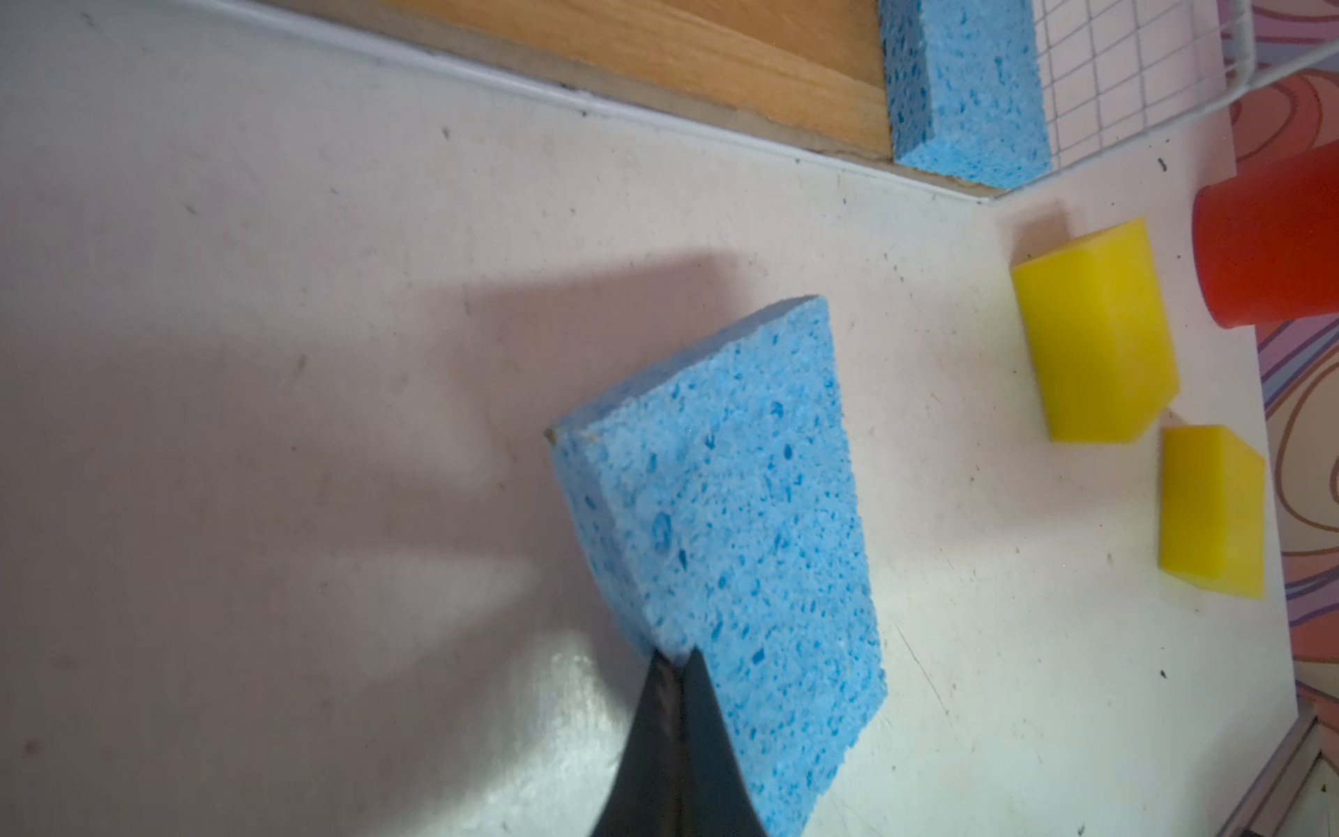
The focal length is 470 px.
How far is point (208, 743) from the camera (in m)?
0.084
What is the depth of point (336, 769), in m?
0.093
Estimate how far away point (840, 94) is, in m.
0.153
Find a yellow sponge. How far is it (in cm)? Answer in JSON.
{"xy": [1090, 298], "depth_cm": 20.4}
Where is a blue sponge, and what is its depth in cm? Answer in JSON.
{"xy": [704, 460], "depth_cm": 8.9}
